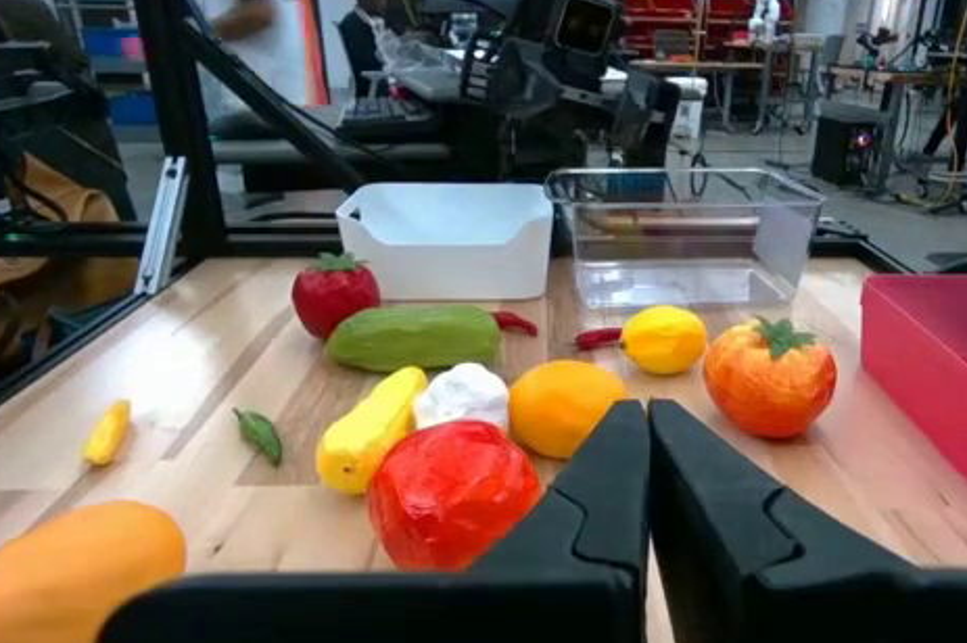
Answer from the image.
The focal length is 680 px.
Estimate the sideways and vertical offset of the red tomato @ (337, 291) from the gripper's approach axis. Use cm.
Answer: 19.6 to the left, 10.3 down
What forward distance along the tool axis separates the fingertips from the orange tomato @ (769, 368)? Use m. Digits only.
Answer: 0.270
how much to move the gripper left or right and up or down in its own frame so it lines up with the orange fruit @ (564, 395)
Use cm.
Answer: 2.1 to the left, 12.0 down
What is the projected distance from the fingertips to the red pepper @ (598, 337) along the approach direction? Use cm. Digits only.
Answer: 40.7
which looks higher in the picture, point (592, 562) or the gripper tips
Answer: the gripper tips
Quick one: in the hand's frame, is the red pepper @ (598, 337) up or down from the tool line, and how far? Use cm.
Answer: 14.9 down
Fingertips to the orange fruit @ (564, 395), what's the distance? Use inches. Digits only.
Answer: 10.9
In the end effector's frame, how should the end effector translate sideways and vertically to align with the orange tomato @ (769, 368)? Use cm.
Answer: 10.0 to the right, 11.3 down
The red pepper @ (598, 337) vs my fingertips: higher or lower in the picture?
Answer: higher
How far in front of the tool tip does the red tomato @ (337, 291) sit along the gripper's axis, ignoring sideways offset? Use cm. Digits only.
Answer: 38.5
